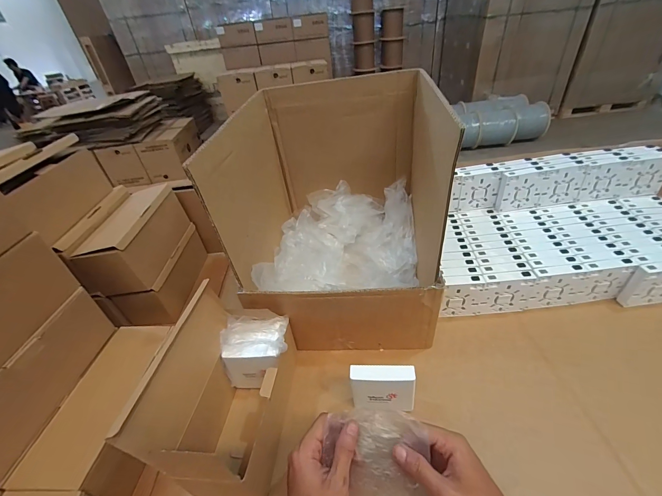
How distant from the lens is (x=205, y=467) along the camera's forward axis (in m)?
0.347

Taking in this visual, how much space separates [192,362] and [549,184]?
29.65 inches

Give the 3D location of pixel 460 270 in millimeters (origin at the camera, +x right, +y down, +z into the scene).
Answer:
(231, 40, 537)

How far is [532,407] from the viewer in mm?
436

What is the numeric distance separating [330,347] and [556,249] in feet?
1.504

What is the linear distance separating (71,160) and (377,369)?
0.637m

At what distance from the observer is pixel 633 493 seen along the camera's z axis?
0.348m

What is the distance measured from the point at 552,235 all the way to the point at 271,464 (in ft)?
2.101

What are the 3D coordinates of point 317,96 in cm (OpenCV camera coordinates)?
(-2.5, -28.0, 55.3)

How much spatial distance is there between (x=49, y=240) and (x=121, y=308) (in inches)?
6.69

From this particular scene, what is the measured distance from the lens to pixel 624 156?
2.087 ft

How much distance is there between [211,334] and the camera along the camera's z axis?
431 mm

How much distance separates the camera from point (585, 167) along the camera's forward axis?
631mm

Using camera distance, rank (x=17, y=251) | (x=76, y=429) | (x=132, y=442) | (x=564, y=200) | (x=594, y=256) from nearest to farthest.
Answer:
(x=132, y=442)
(x=17, y=251)
(x=76, y=429)
(x=594, y=256)
(x=564, y=200)

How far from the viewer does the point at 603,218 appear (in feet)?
2.040

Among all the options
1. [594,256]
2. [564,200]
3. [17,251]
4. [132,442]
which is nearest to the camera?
[132,442]

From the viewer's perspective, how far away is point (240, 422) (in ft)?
1.468

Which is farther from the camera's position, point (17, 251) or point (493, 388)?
point (493, 388)

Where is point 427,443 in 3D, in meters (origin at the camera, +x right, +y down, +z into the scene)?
(0.105, 0.213, 0.326)

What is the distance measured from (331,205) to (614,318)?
1.825ft

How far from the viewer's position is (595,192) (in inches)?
26.01

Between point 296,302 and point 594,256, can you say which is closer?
point 296,302

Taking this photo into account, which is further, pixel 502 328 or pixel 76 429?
pixel 502 328
